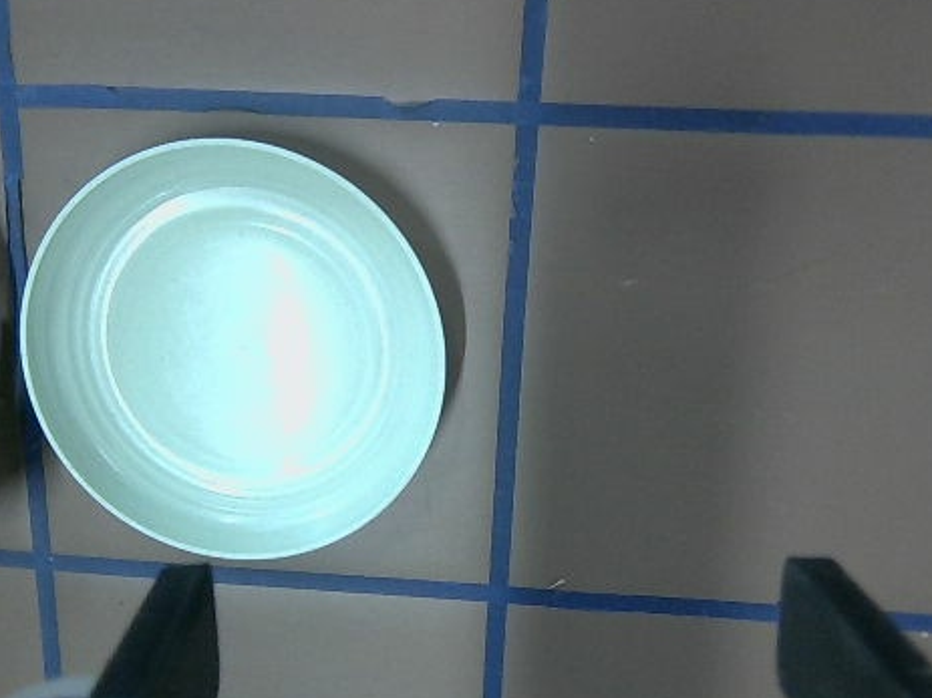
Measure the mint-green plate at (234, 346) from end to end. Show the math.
Real span ≈ 19.5 cm
Edge pixels: (21, 350), (445, 350)
Span in the image = 445 - 21 = 424 px
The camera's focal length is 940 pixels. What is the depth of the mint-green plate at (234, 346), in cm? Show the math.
Distance = focal length * real span / span in the image = 940 * 19.5 / 424 = 43.2 cm
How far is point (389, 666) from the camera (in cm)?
48.9
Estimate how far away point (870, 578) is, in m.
0.45
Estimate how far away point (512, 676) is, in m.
0.48
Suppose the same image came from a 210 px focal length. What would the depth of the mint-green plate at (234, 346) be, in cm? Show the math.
Distance = focal length * real span / span in the image = 210 * 19.5 / 424 = 9.7 cm
